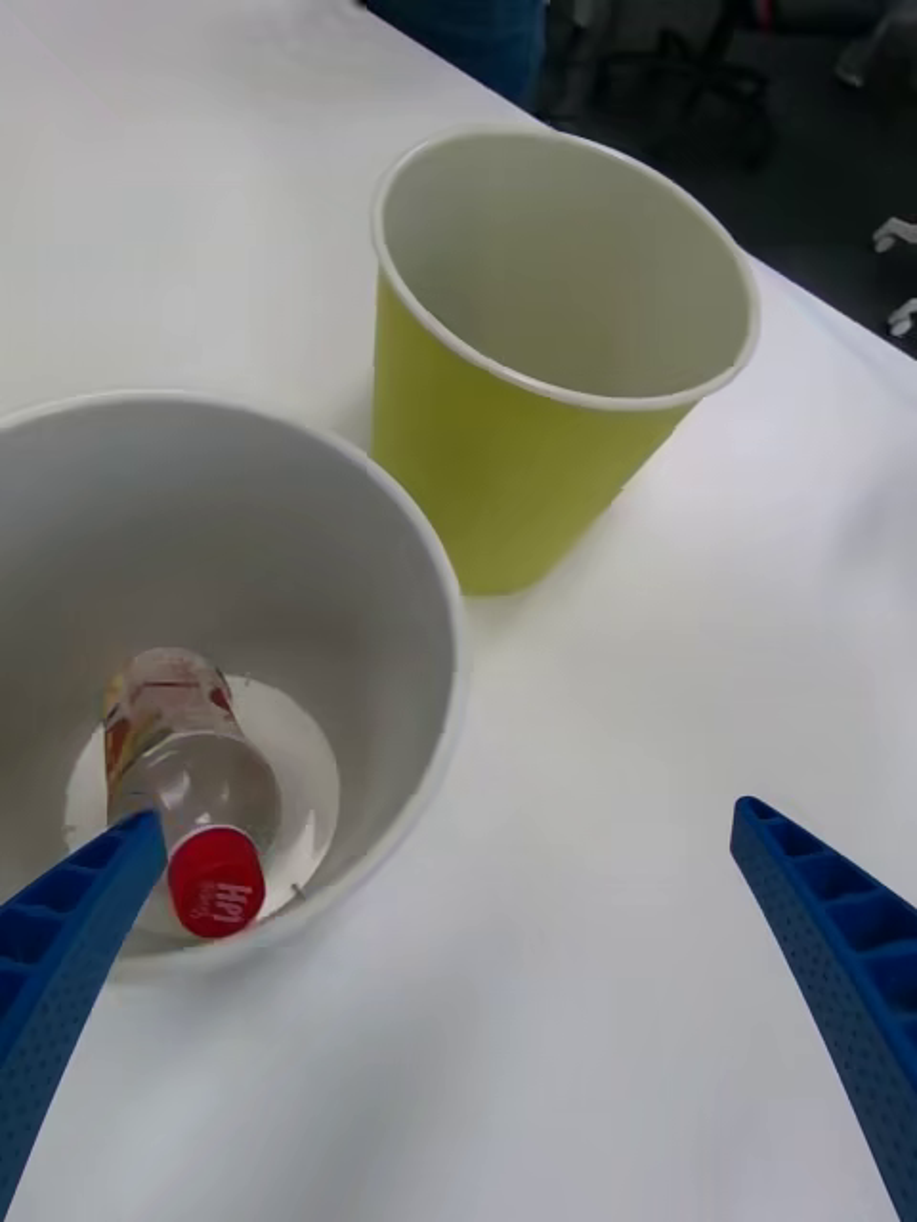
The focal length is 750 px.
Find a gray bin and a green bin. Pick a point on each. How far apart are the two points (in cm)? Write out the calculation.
Gray bin: pixel (409, 631), depth ≈ 31.0 cm
Green bin: pixel (537, 461), depth ≈ 38.3 cm
Offset in the image plane ≈ 10.5 cm
Depth offset = 38.3 - 31.0 = 7.3 cm
Straight-line distance = √(offset in the image plane² + depth offset²) = √(10.5² + 7.3²) = 12.8 cm
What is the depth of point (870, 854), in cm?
51.0
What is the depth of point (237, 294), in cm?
61.5
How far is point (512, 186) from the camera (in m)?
0.450
